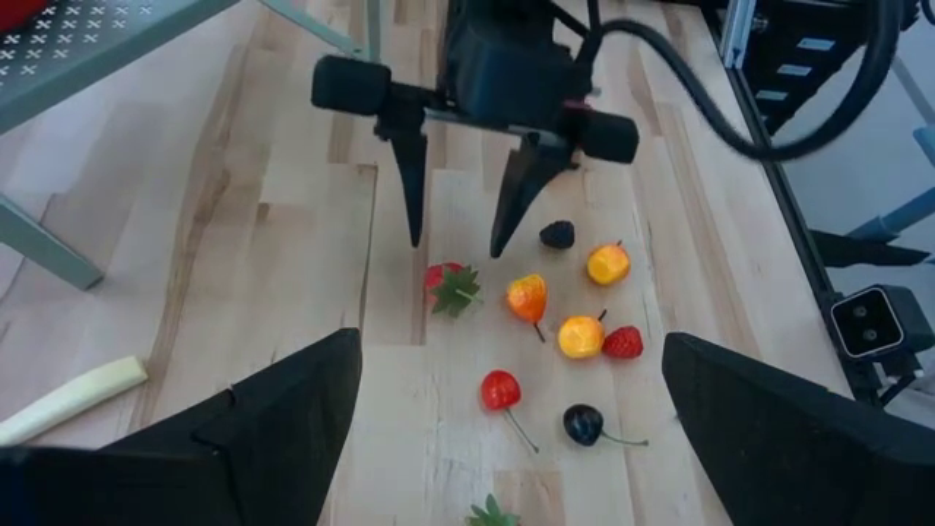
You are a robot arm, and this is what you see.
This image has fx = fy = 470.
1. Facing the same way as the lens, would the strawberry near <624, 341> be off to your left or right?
right
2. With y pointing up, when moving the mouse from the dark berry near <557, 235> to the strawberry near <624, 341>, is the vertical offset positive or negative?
negative
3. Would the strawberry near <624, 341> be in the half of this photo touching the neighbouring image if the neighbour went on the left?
no
